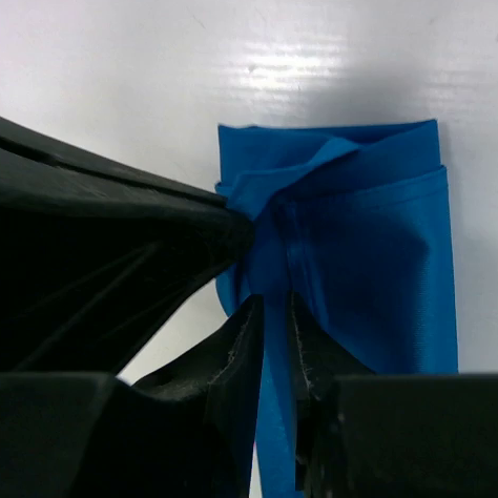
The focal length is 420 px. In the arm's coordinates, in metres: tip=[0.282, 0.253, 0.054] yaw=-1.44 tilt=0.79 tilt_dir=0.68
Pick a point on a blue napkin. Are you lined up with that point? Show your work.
Blue napkin: at (346, 203)
Where the gripper would land if lowered vertically: (284, 296)
Offset right in the image ~ 0.022 m
Offset up in the image ~ 0.035 m
Image right, in the arm's axes = (cos(yaw), sin(yaw)) = (cos(-1.44), sin(-1.44)) = (0.130, -0.991)
Image up, in the arm's axes = (-sin(yaw), cos(yaw)) = (0.991, 0.130)
Move = offset right * image right + offset up * image up = 0.022 * (0.130, -0.991) + 0.035 * (0.991, 0.130) = (0.038, -0.017) m
Goal = tip + move = (0.282, 0.253) + (0.038, -0.017) = (0.320, 0.236) m
Distance to move = sqrt(0.038**2 + (-0.017)**2) = 0.042 m
Lined up (within 0.02 m)? 0.042 >= 0.02, so no
